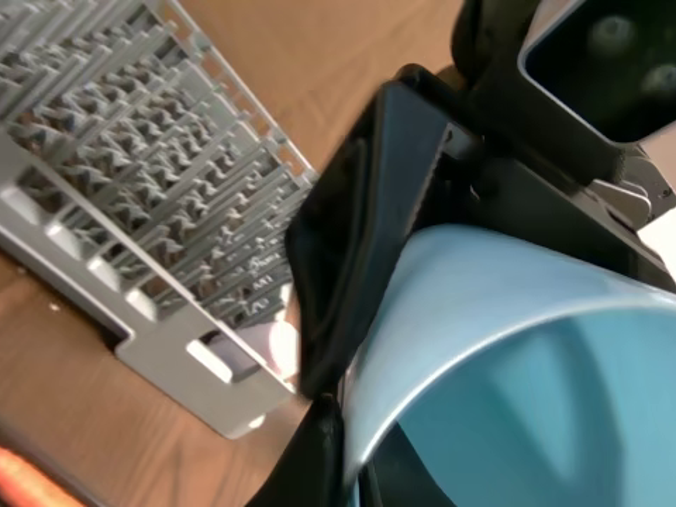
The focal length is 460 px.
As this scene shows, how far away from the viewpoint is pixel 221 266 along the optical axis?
584mm

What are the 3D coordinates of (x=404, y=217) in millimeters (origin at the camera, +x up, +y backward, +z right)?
(9, -110, 16)

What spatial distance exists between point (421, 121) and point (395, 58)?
754 mm

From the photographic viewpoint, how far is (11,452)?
1.002 feet

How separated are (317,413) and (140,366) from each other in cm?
39.8

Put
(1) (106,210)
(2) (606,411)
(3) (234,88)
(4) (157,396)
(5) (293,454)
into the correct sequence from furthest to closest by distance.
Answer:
(3) (234,88), (1) (106,210), (4) (157,396), (2) (606,411), (5) (293,454)

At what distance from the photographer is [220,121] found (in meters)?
0.755

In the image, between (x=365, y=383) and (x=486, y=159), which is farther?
(x=486, y=159)

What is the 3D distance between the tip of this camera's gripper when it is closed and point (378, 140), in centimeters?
6.7

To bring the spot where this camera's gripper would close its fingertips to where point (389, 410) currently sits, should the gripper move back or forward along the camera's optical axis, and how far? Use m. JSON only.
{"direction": "back", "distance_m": 0.025}

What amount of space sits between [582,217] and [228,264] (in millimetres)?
504

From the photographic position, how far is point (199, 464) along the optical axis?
0.439 m

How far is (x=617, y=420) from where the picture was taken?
0.109 m

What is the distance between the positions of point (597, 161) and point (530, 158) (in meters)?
0.021

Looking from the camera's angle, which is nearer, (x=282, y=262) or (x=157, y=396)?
(x=157, y=396)

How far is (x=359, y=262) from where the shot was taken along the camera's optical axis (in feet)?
0.340

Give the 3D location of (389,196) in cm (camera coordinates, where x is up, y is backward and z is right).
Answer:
(1.4, -11.0, 1.2)

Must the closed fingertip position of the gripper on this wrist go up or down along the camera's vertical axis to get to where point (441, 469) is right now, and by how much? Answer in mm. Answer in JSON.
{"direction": "down", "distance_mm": 24}

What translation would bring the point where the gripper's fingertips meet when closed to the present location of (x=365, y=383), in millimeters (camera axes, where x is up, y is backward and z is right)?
(10, 13, 4)

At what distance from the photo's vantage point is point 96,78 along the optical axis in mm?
555

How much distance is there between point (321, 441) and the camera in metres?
0.071

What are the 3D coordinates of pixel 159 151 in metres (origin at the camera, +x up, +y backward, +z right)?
(0.134, -0.606, -0.234)

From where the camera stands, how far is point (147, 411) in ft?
1.381

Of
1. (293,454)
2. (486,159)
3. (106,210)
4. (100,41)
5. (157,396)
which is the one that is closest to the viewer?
(293,454)

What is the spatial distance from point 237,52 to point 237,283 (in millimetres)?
470

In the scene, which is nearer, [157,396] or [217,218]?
[157,396]

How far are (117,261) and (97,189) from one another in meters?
0.150
